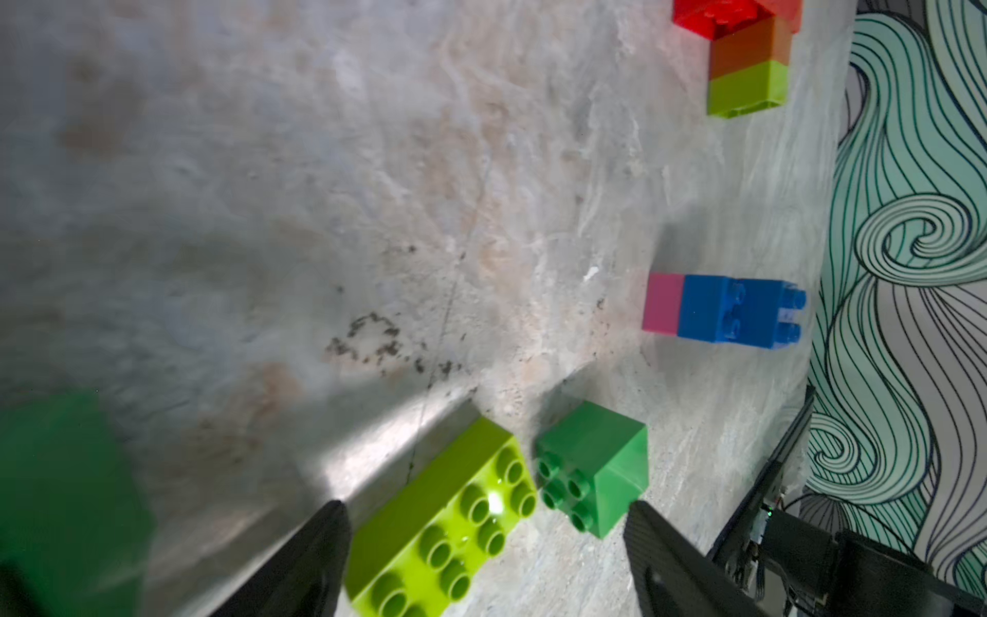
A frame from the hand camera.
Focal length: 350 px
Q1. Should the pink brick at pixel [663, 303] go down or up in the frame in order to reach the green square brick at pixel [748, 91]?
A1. up

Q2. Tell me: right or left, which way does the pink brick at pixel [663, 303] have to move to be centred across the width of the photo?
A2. left

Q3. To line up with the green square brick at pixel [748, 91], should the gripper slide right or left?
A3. right

